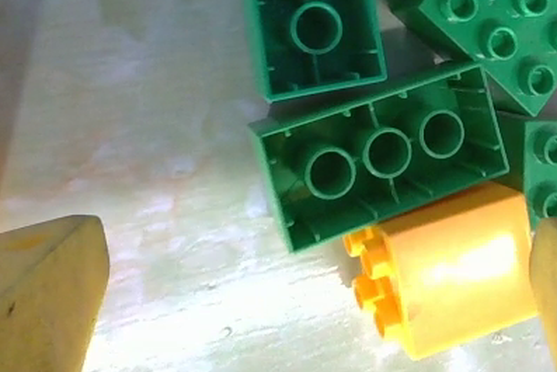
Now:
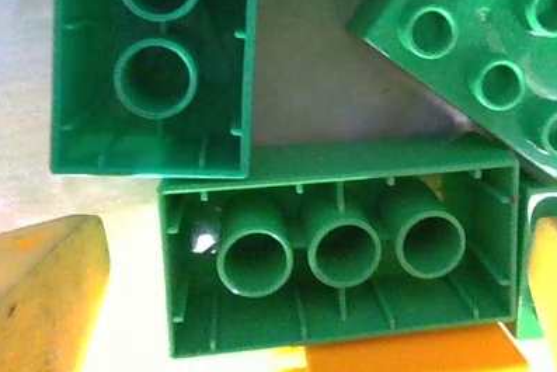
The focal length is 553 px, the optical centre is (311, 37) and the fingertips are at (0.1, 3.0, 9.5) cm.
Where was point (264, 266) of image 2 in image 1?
[337, 174]
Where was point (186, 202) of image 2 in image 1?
[277, 139]
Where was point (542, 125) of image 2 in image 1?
[528, 73]
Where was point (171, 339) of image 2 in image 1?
[289, 238]
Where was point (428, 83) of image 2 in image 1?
[456, 40]
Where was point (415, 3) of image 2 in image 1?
out of view
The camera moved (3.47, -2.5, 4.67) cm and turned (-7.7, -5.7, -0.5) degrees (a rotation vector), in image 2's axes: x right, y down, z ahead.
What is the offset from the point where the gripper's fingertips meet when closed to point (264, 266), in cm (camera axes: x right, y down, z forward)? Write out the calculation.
In image 1: (337, 174)
Lens distortion: small
Without the rotation = (337, 174) rotated by (7.7, 5.7, 0.5) degrees = (391, 99)
Disparity in y = 99 - 266 = -167 px
Pixels from centre = 99 - 37 = 62 px
Depth = (focal length × move down - pixels from centre × move ahead) / disparity = (553 × (-2.5) - 62 × 4.67) / (-167) = (-1382.5 - 289.54) / (-167) = -1672.04 / (-167) = 10.0 cm
Right of the camera = (x - centre x) × depth / focal length = (264 - 311) × 10.0 / 553 = -0.8 cm
Down from the camera = (y - centre y) × depth / focal length = (266 - 37) × 10.0 / 553 = 4.1 cm
Offset = (right, down, depth) - fingertips = (-0.8, 4.1, 10.0) - (0.1, 3.0, 9.5) = (-0.9, 1.1, 0.5) cm
If I closed now, would that point be between the fingertips? maybe
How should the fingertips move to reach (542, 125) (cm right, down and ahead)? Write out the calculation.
In image 1: (528, 73)
Lens distortion: small
Without the rotation = (528, 73) rotated by (7.7, 5.7, 0.5) degrees = (594, 1)
Disparity in y = 1 - 125 = -124 px
Pixels from centre = 1 - 37 = -36 px
Depth = (focal length × move down - pixels from centre × move ahead) / disparity = (553 × (-2.5) - (-36) × 4.67) / (-124) = (-1382.5 - (-168.12)) / (-124) = -1214.38 / (-124) = 9.8 cm
Right of the camera = (x - centre x) × depth / focal length = (542 - 311) × 9.8 / 553 = 4.1 cm
Down from the camera = (y - centre y) × depth / focal length = (125 - 37) × 9.8 / 553 = 1.6 cm
Offset = (right, down, depth) - fingertips = (4.1, 1.6, 9.8) - (0.1, 3.0, 9.5) = (4.0, -1.4, 0.3) cm
If I closed now, would that point be between the fingertips? maybe
